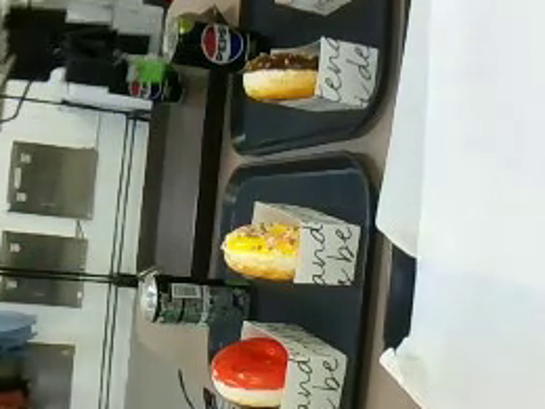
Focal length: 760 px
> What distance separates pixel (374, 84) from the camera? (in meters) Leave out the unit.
0.62
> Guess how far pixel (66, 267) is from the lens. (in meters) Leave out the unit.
3.20
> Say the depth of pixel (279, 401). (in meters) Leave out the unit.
0.60
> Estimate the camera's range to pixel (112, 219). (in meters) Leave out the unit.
3.27
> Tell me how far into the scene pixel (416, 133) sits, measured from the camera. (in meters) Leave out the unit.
0.52
